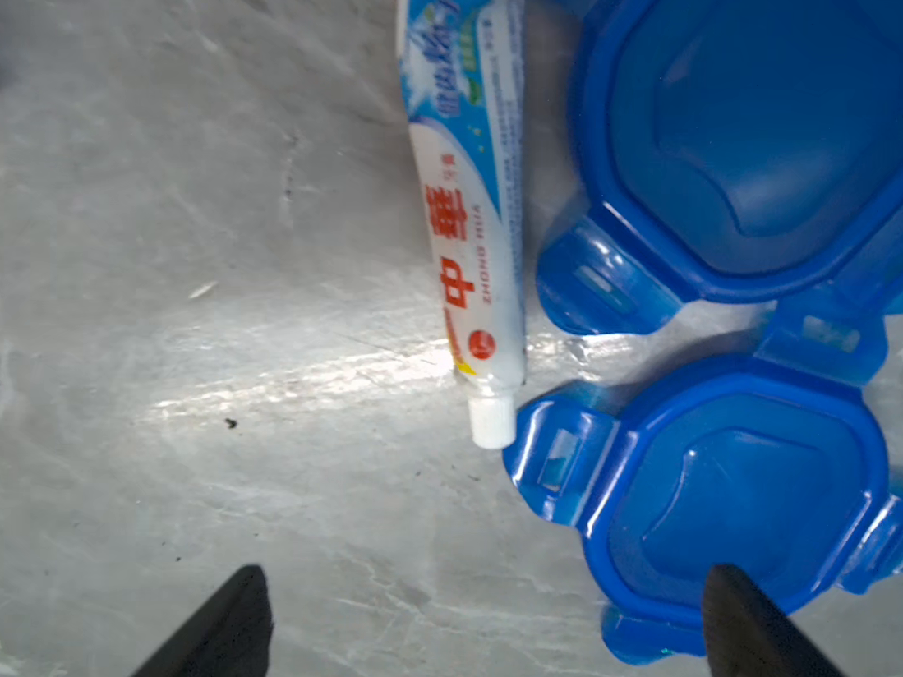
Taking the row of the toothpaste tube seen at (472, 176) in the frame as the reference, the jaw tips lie below it.
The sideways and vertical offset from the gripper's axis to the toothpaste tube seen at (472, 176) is 0.00 m to the left and 0.06 m up.
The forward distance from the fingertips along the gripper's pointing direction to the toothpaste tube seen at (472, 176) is 0.05 m.
